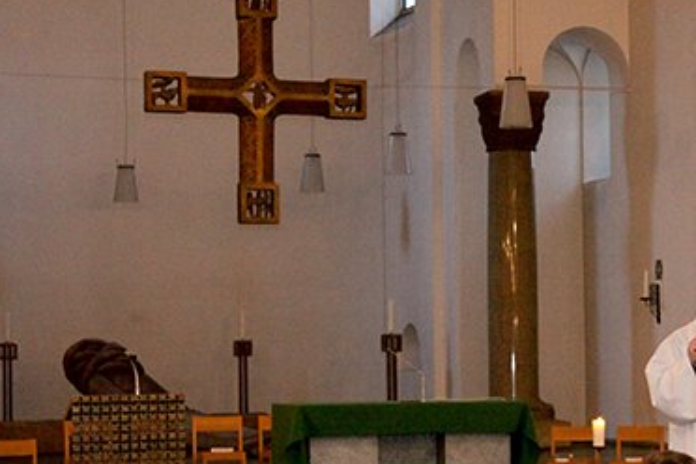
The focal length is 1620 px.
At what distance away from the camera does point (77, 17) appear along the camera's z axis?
60.7 ft

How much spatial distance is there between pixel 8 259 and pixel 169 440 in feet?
31.6

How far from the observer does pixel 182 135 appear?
18.7 m

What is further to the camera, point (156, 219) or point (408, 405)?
point (156, 219)

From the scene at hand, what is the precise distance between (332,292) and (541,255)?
2956 mm

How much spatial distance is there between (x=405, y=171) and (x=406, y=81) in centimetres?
159

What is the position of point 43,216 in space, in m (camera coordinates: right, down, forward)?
(-3.33, -0.17, 18.24)

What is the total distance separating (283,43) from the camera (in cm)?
1894

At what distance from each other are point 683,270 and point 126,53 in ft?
23.4

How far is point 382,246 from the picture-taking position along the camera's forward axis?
63.0 ft

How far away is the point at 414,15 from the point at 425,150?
1.59 metres

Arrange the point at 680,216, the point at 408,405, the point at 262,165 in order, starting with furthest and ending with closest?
the point at 680,216, the point at 262,165, the point at 408,405

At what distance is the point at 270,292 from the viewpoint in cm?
1885

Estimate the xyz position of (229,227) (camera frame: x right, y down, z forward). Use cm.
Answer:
(-135, -5, 1875)

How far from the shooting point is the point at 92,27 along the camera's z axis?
729 inches

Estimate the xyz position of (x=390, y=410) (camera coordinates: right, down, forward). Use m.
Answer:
(0.24, 1.02, 9.28)

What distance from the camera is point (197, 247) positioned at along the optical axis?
61.5ft

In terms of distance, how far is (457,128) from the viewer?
16926mm

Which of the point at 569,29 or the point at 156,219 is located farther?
the point at 156,219

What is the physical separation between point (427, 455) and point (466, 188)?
7270 mm

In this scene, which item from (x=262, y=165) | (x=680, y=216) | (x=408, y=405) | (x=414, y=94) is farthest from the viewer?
(x=414, y=94)

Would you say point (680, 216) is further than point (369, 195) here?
No

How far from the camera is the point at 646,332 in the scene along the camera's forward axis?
51.5 ft
